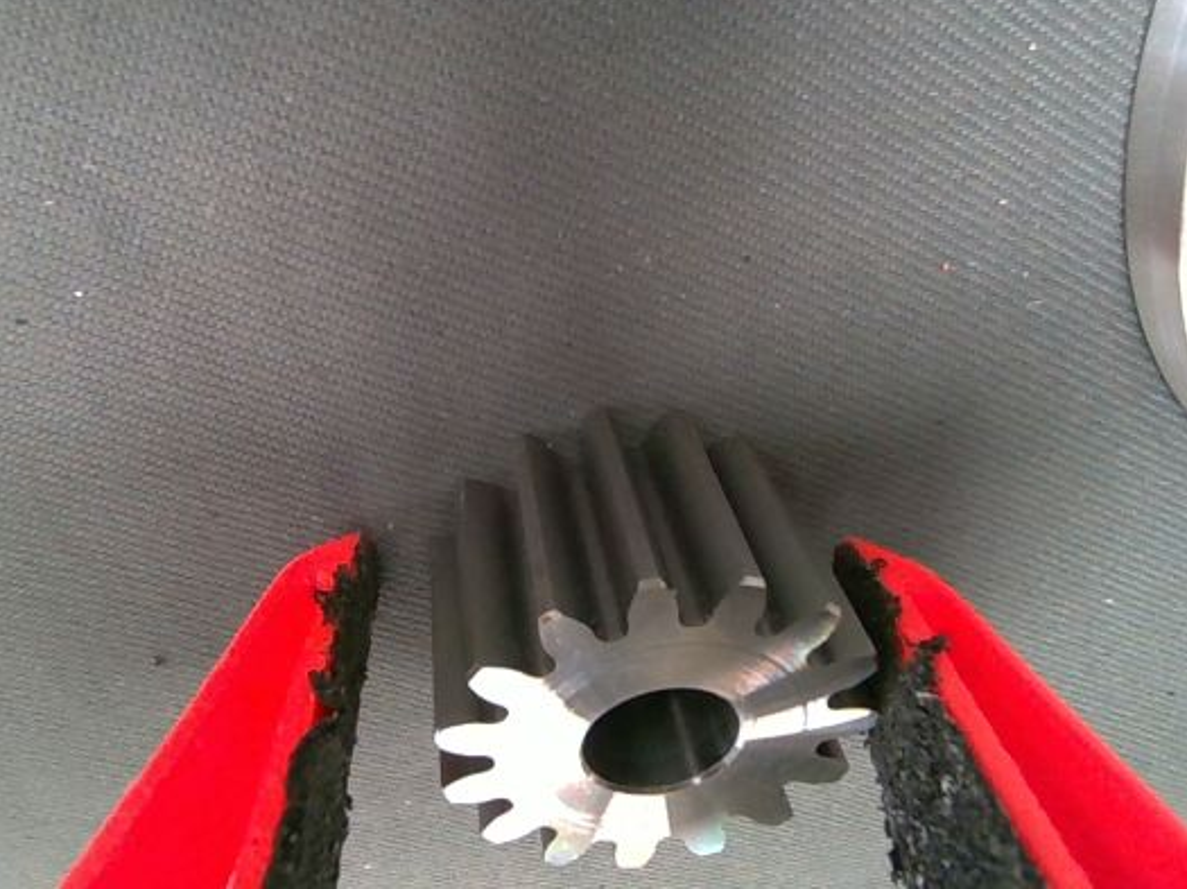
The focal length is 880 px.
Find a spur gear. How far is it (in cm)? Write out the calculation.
Location: (647, 650)
Edge pixels: (435, 639), (867, 639)
Size in pixels = 867 − 435 = 432 px
Real size ≈ 4.0 cm
Distance from the camera = focal length × real size ÷ size in pixels = 880 × 4.0 ÷ 432 = 8.1 cm
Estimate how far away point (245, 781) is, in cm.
6.3
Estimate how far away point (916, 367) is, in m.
0.094
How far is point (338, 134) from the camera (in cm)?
7.5
